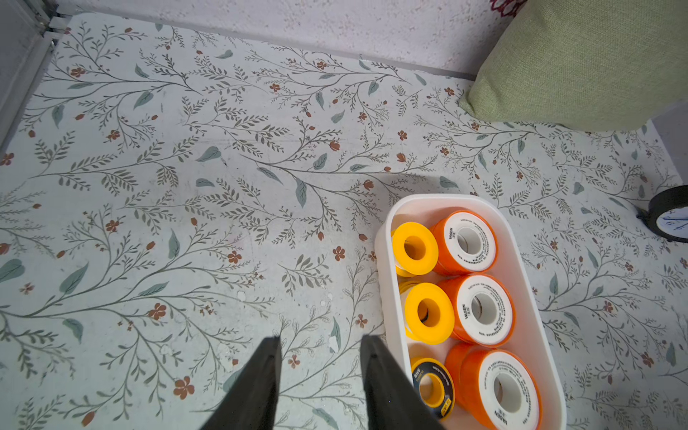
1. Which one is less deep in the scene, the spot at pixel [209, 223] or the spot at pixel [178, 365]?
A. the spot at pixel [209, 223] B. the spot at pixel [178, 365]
B
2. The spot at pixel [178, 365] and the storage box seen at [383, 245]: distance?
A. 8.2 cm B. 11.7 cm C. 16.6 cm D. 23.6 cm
D
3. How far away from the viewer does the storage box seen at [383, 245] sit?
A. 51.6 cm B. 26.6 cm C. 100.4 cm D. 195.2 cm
B
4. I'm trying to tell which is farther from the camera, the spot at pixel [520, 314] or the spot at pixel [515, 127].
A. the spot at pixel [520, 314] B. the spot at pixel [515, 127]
B
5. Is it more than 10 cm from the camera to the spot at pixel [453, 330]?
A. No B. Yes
B
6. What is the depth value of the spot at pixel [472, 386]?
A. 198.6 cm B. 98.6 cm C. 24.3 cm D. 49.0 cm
C
